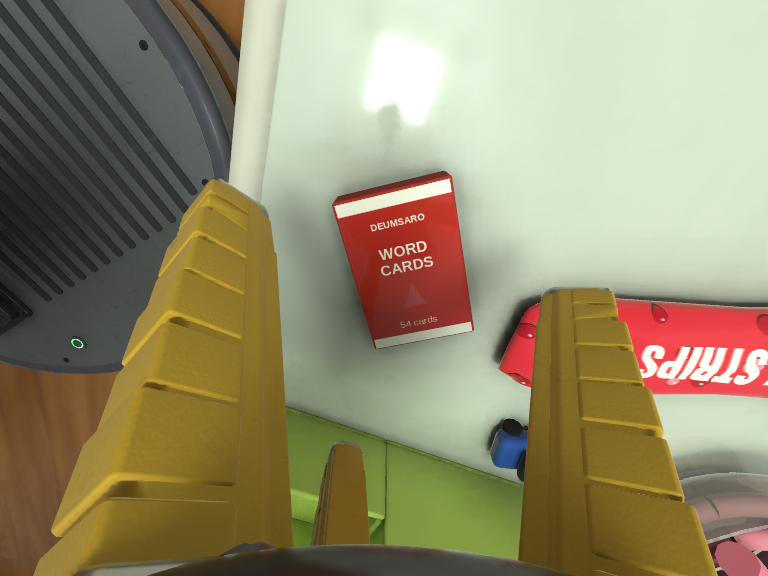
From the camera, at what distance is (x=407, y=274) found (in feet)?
0.596

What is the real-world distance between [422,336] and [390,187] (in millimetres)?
86

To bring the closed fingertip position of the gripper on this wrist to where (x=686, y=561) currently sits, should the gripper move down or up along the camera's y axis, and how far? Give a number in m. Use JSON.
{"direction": "down", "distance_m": 0.019}

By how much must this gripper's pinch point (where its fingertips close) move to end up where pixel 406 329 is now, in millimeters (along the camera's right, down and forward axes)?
(13, 5, 62)

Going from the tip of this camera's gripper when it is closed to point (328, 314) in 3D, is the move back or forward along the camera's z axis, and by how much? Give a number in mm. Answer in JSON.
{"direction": "forward", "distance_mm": 82}

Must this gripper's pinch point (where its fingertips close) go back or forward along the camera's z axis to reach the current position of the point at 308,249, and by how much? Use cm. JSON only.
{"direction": "forward", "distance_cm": 6.4}

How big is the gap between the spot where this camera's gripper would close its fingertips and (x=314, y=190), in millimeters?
95

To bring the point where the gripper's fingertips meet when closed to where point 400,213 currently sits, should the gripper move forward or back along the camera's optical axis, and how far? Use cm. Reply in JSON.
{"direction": "forward", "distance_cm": 3.3}

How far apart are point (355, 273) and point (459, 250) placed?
56 millimetres

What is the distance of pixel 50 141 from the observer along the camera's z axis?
36.3cm

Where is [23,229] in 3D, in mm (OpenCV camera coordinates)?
(-432, -70, 406)

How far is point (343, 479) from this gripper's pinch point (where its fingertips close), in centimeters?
5.6

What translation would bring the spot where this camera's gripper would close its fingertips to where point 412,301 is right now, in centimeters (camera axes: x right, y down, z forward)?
(1.6, -1.1, 5.4)

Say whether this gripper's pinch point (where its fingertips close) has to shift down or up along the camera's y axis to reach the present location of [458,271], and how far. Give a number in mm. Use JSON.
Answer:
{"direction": "up", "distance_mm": 28}

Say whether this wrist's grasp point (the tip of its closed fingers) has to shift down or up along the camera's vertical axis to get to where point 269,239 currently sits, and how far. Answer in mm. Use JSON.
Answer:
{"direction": "up", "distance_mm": 33}

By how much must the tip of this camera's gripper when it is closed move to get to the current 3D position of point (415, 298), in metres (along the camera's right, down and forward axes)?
(0.017, -0.013, 0.053)

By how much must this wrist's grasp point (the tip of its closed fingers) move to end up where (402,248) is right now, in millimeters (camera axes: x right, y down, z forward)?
(9, -39, 41)

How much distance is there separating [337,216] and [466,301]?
0.084 meters

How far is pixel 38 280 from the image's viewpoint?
43.5 cm

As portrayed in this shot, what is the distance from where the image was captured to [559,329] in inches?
3.91
